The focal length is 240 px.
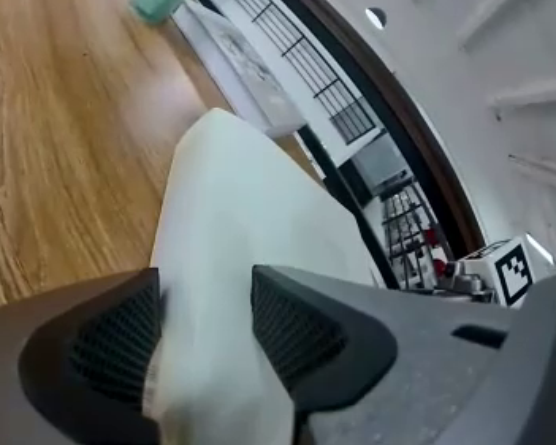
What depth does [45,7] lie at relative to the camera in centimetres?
8.6

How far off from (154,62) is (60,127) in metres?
0.151

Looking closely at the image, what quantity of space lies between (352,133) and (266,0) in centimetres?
438.2

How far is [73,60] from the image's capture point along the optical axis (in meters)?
0.111

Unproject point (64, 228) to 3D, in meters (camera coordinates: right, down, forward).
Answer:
(-0.107, 0.011, 0.094)

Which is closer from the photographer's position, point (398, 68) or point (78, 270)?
point (78, 270)

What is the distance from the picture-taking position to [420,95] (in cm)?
502.2

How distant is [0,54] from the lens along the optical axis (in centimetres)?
6.1

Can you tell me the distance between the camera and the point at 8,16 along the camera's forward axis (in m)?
0.059

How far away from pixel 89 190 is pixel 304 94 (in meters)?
6.641

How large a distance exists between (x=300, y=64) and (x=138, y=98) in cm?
670.8

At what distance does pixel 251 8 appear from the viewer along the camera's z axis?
4982 millimetres

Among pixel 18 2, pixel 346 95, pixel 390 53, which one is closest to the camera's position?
pixel 18 2

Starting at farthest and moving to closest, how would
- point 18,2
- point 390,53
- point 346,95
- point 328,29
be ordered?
point 346,95, point 390,53, point 328,29, point 18,2

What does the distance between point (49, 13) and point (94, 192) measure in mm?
188

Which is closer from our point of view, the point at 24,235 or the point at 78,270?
the point at 24,235

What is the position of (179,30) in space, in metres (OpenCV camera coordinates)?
(-0.137, -0.289, 0.262)

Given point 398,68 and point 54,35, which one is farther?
point 398,68

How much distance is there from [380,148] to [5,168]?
21.642 ft

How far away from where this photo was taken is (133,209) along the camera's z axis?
13.4cm

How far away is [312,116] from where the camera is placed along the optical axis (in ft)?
19.201

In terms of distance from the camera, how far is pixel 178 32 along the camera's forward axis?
256mm

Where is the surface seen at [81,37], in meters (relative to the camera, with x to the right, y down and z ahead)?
(-0.169, -0.158, 0.119)
